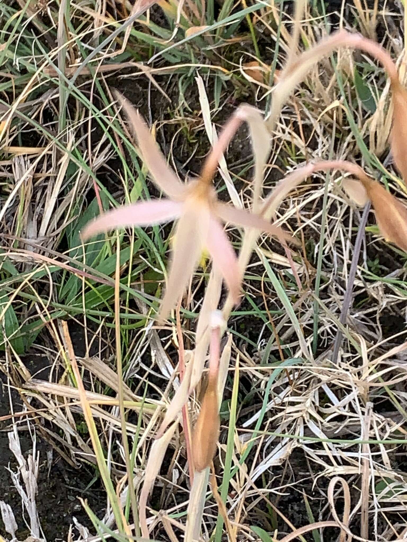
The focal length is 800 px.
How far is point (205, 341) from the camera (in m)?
0.25
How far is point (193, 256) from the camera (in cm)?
21.1
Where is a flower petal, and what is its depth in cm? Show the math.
Pixel: (184, 256)
Endpoints: (162, 321), (198, 209)
Apparent span = √((198 − 162)² + (321 − 209)²) = 118 px
Actual span ≈ 3.1 cm
Depth = focal length × actual span ÷ apparent span = 800 × 3.1 ÷ 118 = 21.0 cm
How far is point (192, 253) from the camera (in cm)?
21.1
